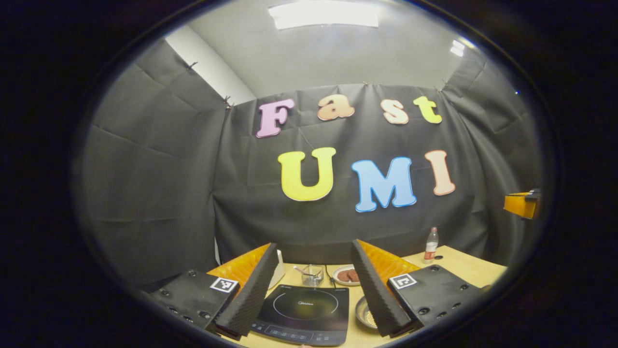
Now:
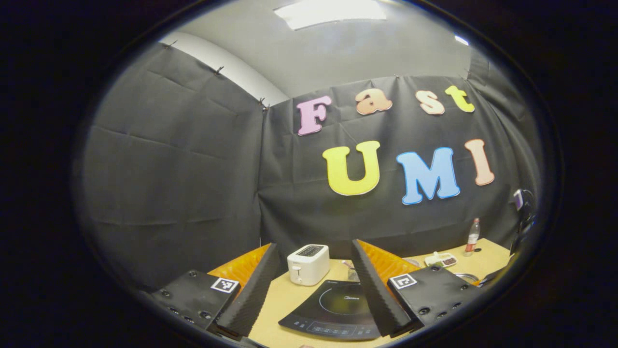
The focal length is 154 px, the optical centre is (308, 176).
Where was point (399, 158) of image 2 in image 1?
[354, 166]
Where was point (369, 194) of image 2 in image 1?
[322, 200]
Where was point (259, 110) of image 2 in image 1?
[222, 109]
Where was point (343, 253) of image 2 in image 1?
[298, 258]
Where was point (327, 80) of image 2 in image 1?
[296, 83]
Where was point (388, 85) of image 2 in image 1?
[355, 92]
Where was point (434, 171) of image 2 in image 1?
[390, 180]
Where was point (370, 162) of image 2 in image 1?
[324, 168]
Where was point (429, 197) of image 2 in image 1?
[384, 205]
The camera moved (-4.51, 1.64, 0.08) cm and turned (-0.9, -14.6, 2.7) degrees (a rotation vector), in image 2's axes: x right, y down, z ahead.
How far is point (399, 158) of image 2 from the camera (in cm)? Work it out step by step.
Match in image 1: (354, 166)
Lens distortion: too large to triangulate
Depth by eye ≈ 77.0 cm
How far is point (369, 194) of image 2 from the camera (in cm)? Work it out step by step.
Match in image 1: (322, 200)
Lens distortion: small
With the camera's turn undone = (322, 200) rotated by (0.9, 14.6, -2.7) degrees = (364, 197)
Shift in x = 364 − 369 = -5 px, too small to triangulate
Depth by eye ≈ 80.8 cm
